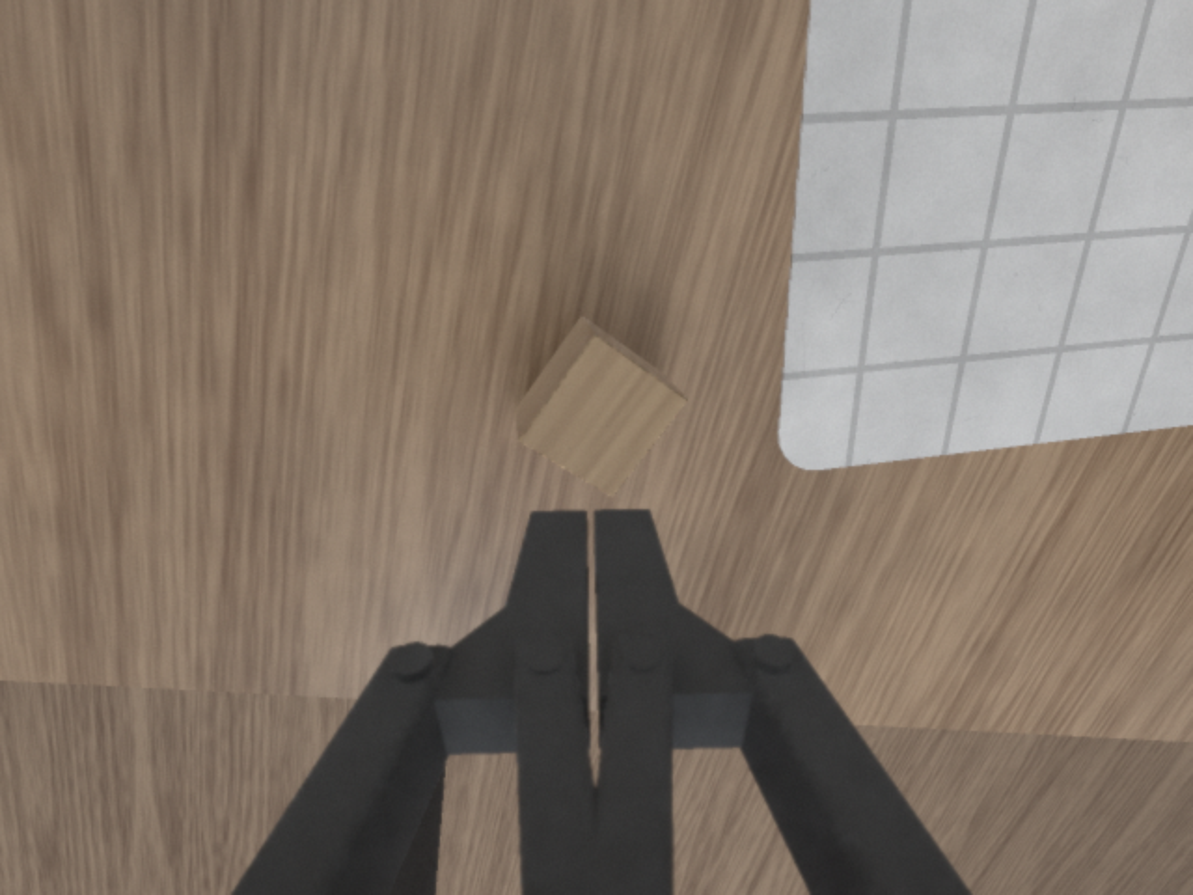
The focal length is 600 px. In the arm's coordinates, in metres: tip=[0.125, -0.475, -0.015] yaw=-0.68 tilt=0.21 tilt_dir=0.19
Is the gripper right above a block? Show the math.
Block: pixel (597, 407)
Spot straight below the gripper: (561, 434)
Offset right in the image ≈ 0.008 m
Offset up in the image ≈ 0.006 m
Image right, in the arm's axes = (cos(yaw), sin(yaw)) = (cos(-0.68), sin(-0.68)) = (0.778, -0.629)
Image up, in the arm's axes = (-sin(yaw), cos(yaw)) = (0.629, 0.778)
Move = offset right * image right + offset up * image up = 0.008 * (0.778, -0.629) + 0.006 * (0.629, 0.778) = (0.010, 0.000) m
New position = tip + move = (0.125, -0.475) + (0.010, 0.000) = (0.135, -0.475) m
Distance to move = sqrt(0.010^2 + 0.000^2) = 0.010 m
Lined up (within 0.02 m)? 0.010 < 0.02, so yes
